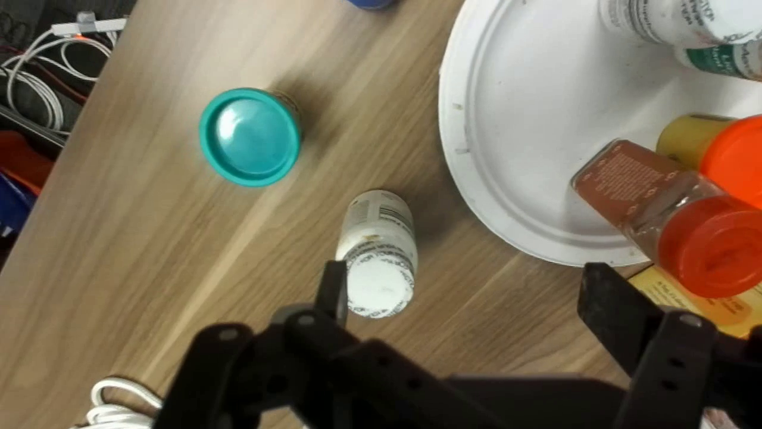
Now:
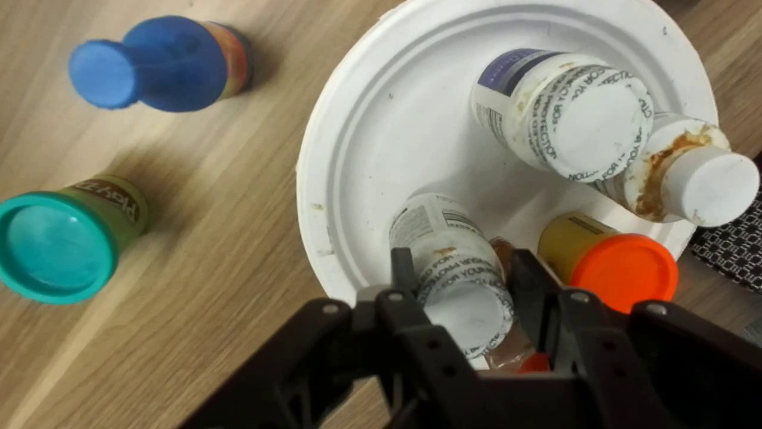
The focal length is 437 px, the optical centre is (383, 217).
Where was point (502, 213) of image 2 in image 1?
[622, 116]
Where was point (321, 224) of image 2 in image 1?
[459, 124]
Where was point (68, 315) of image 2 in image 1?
[232, 219]
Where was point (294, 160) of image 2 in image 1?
[435, 66]
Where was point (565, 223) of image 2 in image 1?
[686, 120]
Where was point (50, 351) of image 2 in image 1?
[216, 252]
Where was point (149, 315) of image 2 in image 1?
[298, 219]
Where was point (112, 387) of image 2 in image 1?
[264, 285]
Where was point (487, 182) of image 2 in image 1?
[609, 84]
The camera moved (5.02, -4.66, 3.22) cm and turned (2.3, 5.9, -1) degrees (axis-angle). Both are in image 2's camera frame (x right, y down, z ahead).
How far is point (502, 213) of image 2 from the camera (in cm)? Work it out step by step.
In image 1: (622, 116)
Lens distortion: small
With the camera's turn undone = (622, 116) rotated by (-2.3, -5.9, 1) degrees = (566, 142)
Disparity in y = 142 − 213 = -71 px
Pixels from centre = 142 − 217 = -75 px
Depth = (focal length × move down − pixels from centre × move ahead) / disparity = (437 × (-4.66) − (-75) × 3.22) / (-71) = (-2036.42 − (-241.5)) / (-71) = -1794.92 / (-71) = 25.3 cm
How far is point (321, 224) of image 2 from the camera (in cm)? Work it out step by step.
In image 1: (459, 124)
Lens distortion: small
With the camera's turn undone = (459, 124) rotated by (-2.3, -5.9, 1) degrees = (414, 144)
Disparity in x = 414 − 321 = 93 px
Pixels from centre = 414 − 383 = 31 px
Depth = (focal length × move right − pixels from centre × move ahead) / disparity = (437 × 5.02 − 31 × 3.22) / 93 = (2193.74 − 99.82) / 93 = 2093.92 / 93 = 22.5 cm
